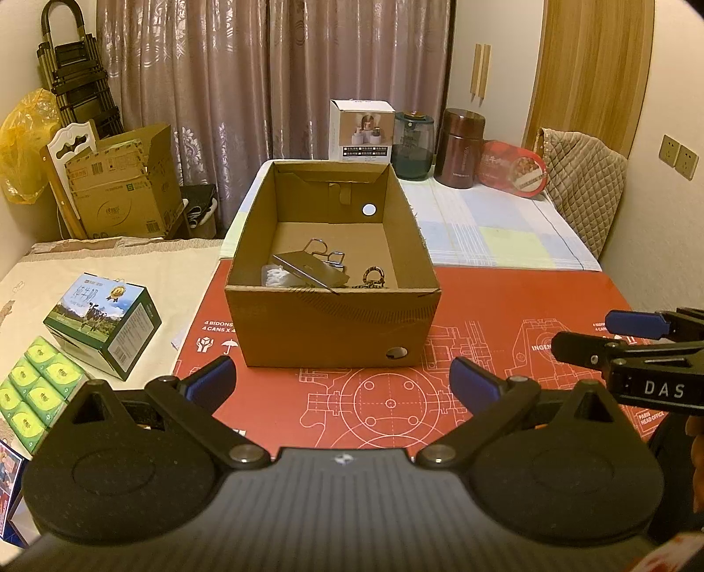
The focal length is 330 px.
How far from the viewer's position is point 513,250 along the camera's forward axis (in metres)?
0.595

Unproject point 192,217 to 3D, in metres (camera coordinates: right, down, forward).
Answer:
(-0.755, -0.308, 1.510)

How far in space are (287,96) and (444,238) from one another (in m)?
1.217

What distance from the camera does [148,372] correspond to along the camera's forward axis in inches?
25.44

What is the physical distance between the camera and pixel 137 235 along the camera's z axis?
110.4cm

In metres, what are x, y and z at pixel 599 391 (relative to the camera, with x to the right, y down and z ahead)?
(0.074, 0.033, 0.069)

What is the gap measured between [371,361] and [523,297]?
30.1 cm

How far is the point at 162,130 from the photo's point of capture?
39.40 inches

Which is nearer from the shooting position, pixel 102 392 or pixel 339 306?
pixel 102 392

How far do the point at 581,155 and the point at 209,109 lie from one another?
1704mm

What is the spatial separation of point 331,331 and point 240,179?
1.651 meters

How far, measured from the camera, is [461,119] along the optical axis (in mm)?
687

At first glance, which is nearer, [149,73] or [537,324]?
[537,324]

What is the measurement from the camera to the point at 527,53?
69.2cm

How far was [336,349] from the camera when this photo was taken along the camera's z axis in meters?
0.359

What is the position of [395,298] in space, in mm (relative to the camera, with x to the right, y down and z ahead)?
(49, 19, 310)

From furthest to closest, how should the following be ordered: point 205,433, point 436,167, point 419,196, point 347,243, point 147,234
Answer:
point 147,234, point 436,167, point 419,196, point 347,243, point 205,433

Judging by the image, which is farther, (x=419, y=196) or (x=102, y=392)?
(x=419, y=196)

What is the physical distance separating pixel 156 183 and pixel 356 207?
2.831 feet

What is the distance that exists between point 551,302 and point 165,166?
1.319m

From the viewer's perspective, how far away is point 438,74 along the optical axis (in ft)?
4.497

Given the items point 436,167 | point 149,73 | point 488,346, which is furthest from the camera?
point 149,73

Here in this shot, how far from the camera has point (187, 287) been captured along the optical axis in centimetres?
85.8
